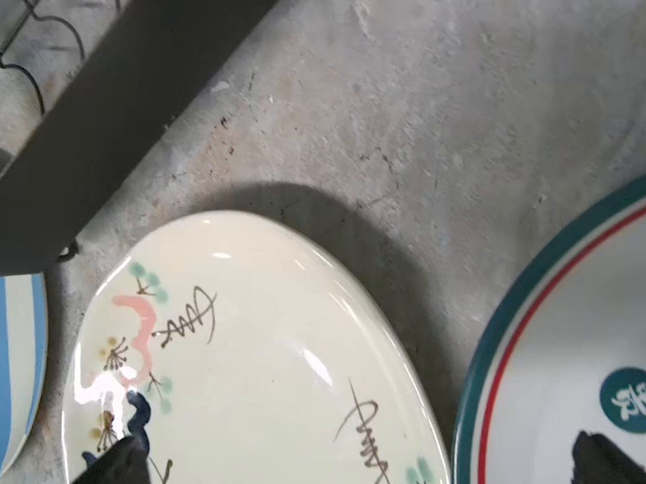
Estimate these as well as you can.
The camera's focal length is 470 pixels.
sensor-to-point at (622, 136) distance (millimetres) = 142
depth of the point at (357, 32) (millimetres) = 185
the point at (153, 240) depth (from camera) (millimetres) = 220
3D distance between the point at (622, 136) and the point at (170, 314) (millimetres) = 203
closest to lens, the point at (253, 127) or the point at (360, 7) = point at (360, 7)
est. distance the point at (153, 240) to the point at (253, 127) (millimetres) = 67
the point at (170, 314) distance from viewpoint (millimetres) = 235
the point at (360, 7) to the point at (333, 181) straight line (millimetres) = 68
